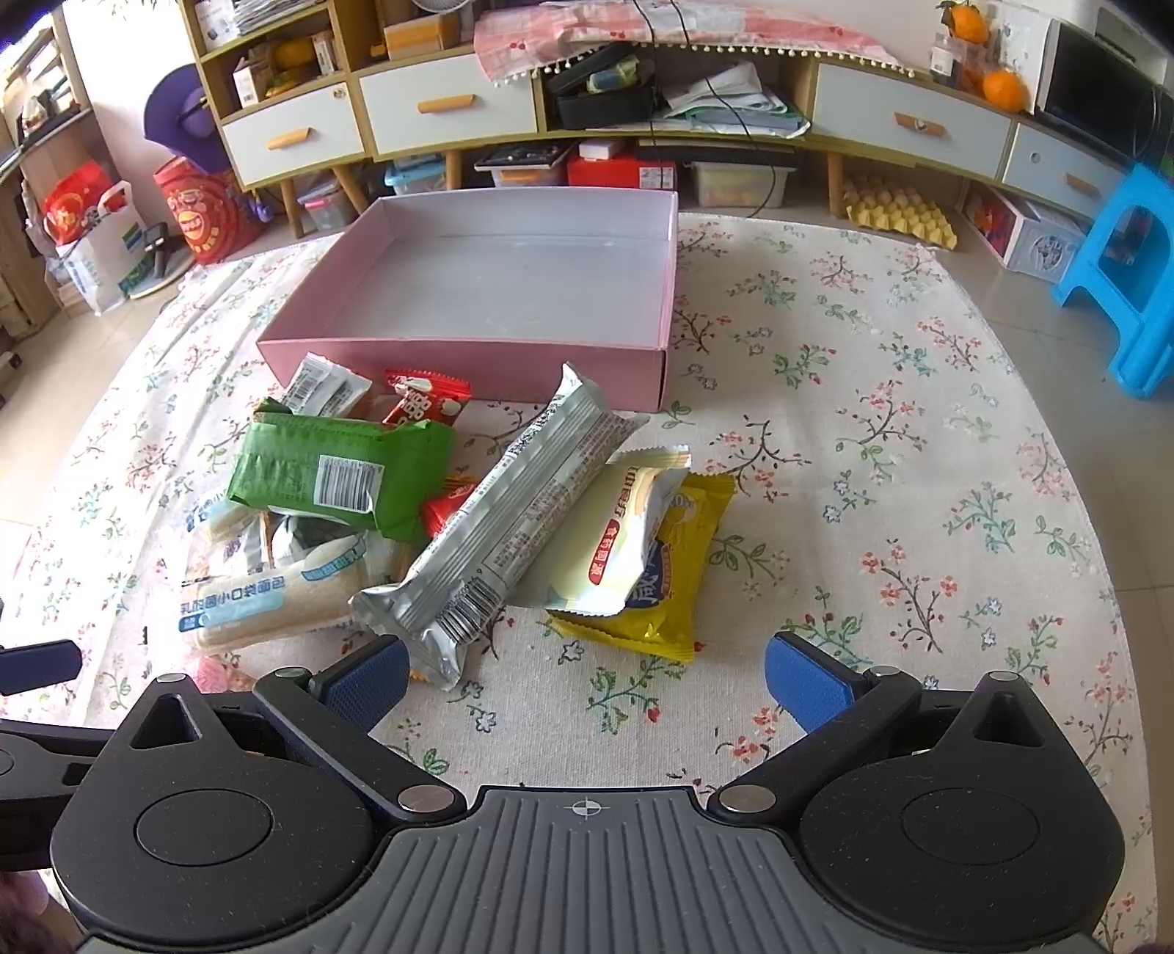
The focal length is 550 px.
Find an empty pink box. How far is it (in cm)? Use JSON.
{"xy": [470, 360], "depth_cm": 26.9}
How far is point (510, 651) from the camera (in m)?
0.221
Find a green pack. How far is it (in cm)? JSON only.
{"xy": [338, 470], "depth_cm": 21.2}
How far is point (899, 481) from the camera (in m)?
0.255
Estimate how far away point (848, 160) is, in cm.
96.8
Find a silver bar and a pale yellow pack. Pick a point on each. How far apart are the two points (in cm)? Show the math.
Silver bar: at (507, 529), depth: about 19.6 cm
Pale yellow pack: at (624, 536), depth: about 20.3 cm
Gap in the image plane: about 4.3 cm
Depth gap = 20.3 - 19.6 = 0.7 cm
Straight-line distance = sqrt(gap in the image plane^2 + depth gap^2) = sqrt(4.3^2 + 0.7^2) = 4.4 cm
